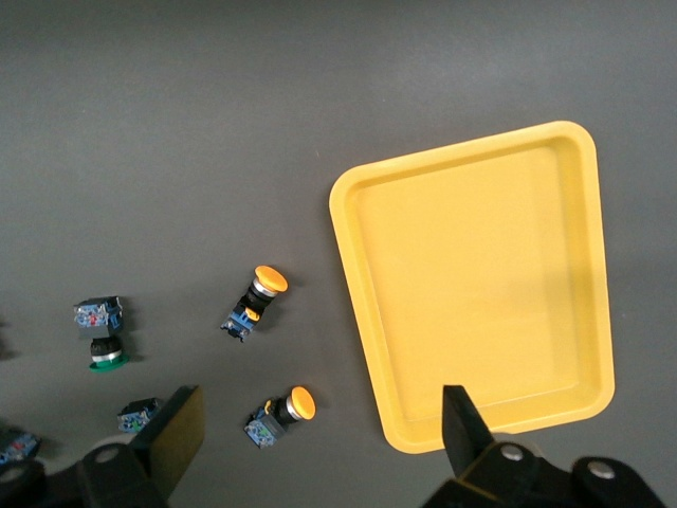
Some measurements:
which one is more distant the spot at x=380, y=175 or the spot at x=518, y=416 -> spot at x=518, y=416
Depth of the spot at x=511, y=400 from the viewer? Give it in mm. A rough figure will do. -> 488
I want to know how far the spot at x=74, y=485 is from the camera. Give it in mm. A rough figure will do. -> 100
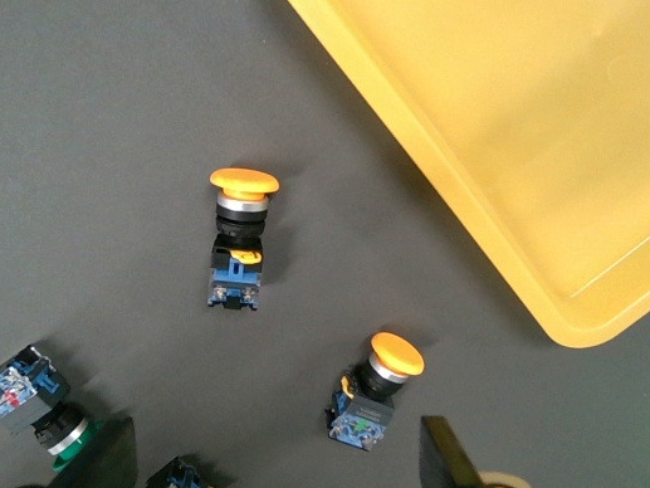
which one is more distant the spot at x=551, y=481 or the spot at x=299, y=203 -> spot at x=551, y=481
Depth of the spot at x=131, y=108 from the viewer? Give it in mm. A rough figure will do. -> 272
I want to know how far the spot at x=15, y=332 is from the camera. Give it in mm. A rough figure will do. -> 303
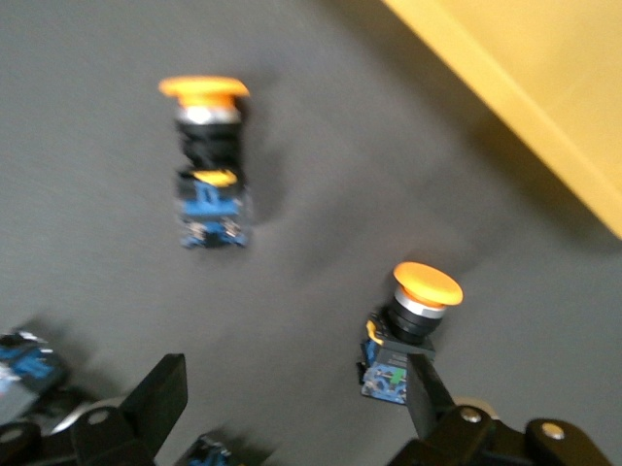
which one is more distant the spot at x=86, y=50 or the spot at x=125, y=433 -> spot at x=86, y=50
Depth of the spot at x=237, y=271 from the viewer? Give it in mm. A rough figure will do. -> 221
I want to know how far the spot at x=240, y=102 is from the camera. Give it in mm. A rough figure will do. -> 196
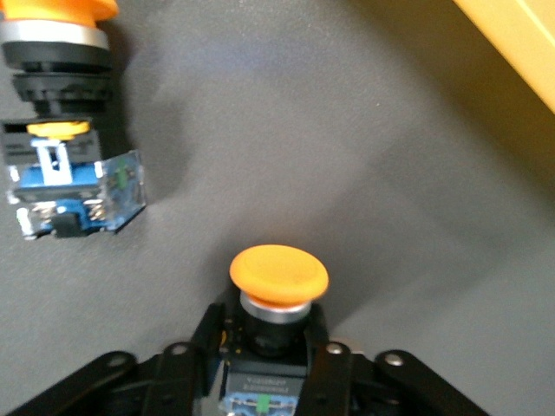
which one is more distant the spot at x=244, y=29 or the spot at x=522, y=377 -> spot at x=522, y=377
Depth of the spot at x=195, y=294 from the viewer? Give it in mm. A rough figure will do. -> 155
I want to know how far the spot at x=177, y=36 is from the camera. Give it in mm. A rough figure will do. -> 127
